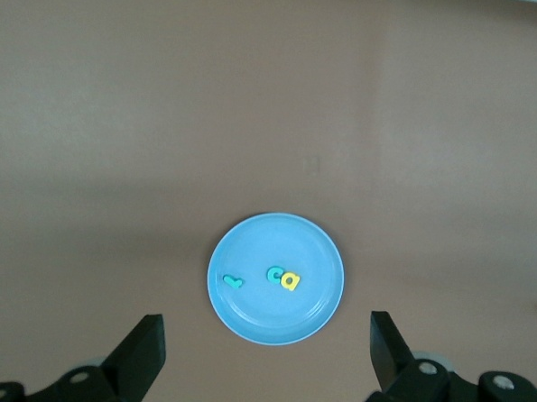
What distance separates the sky-blue plate at (316, 249) from the camera?
Answer: around 52.3 cm
Do I correct left or right to get aligned with the sky-blue plate at (316, 249)?
Answer: right
